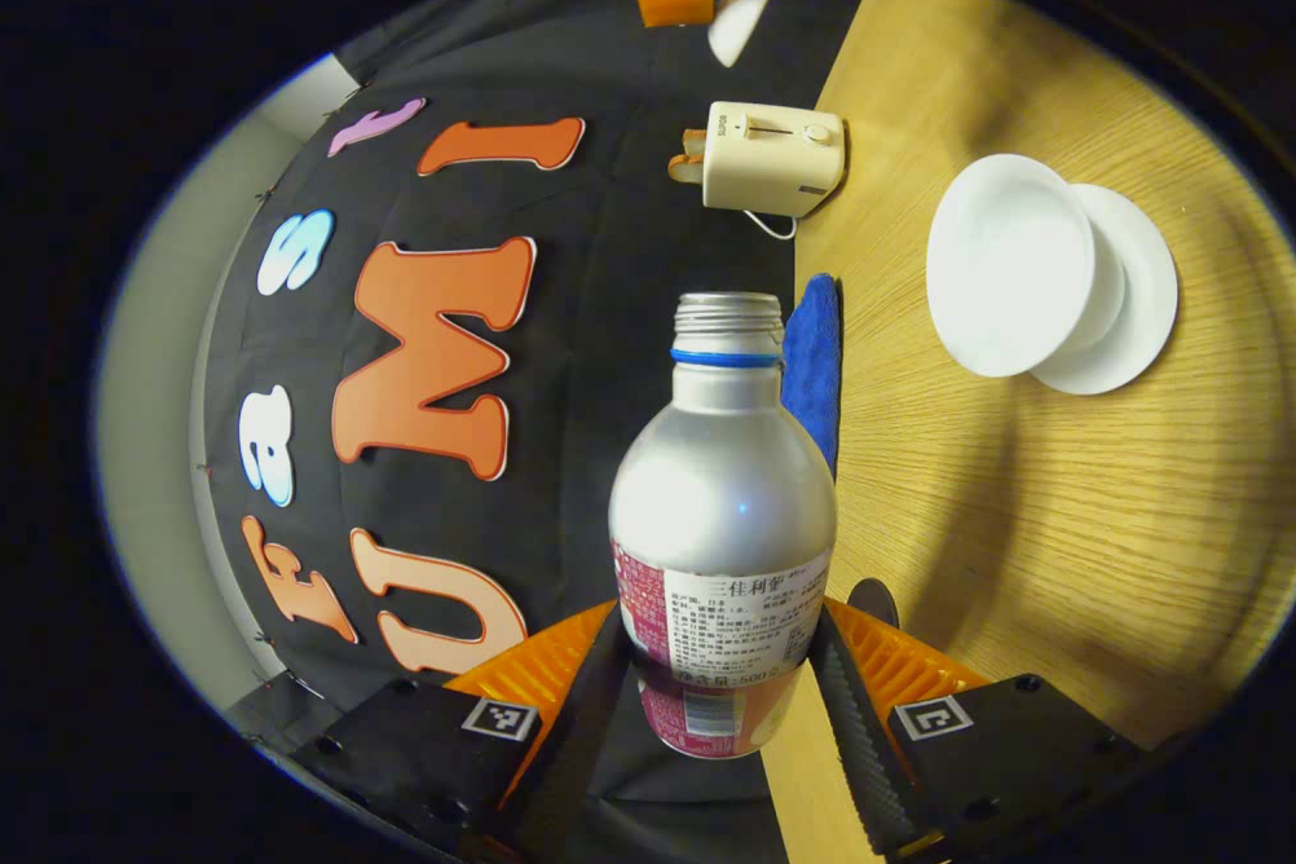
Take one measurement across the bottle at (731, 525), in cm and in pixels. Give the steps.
Physical size: about 5.5 cm
Edges: (609, 525), (834, 525)
Size in the image = 834 - 609 = 225 px
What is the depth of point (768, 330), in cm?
9.2
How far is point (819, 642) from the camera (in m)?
0.114
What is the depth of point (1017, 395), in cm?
15.1
